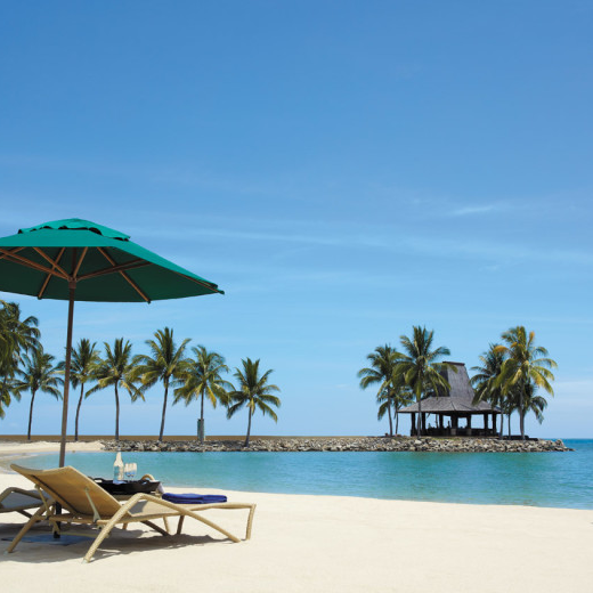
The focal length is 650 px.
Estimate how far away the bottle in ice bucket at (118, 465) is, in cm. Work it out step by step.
Opposite edges: (118, 451), (118, 480)
Actual size ≈ 22.7 cm
Apparent size = 480 - 451 = 29 px
Depth = focal length * actual size / apparent size = 650 * 22.7 / 29 = 508.8 cm
